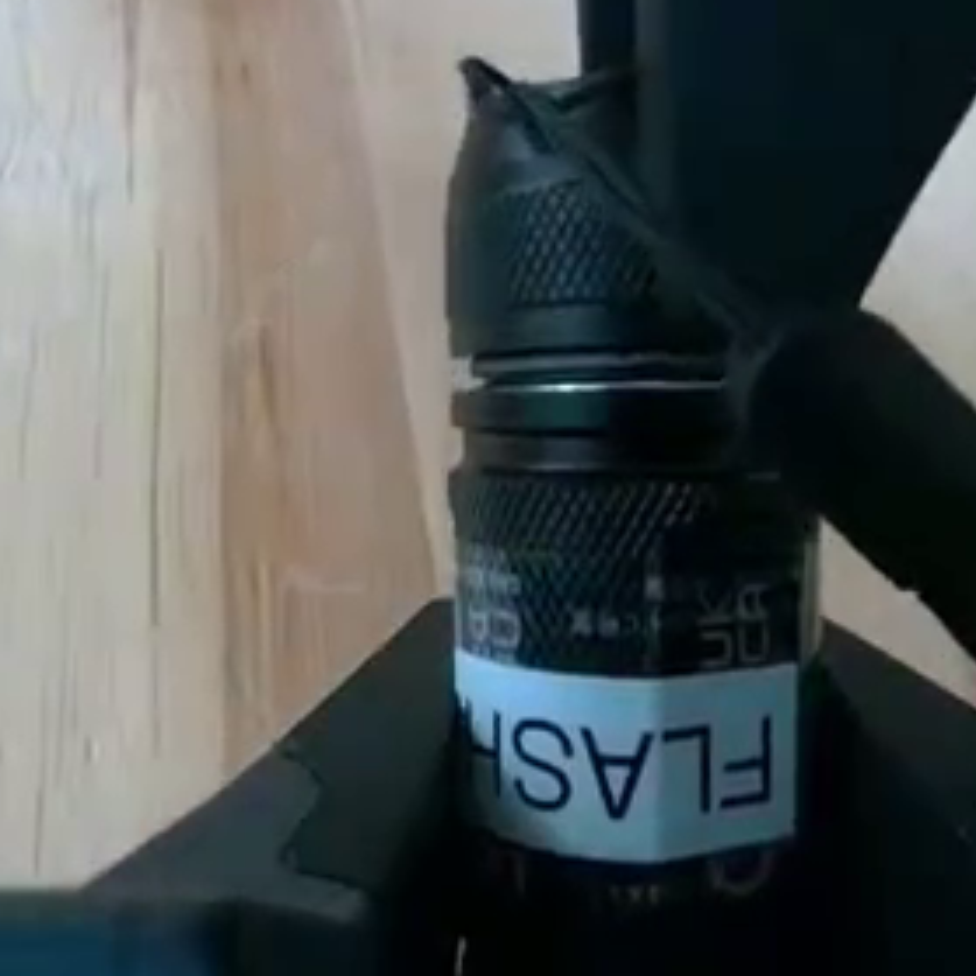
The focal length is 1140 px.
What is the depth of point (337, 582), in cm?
15.9
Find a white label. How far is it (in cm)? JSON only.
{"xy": [631, 771], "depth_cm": 7.3}
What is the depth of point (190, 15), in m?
0.24
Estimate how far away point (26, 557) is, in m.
0.15
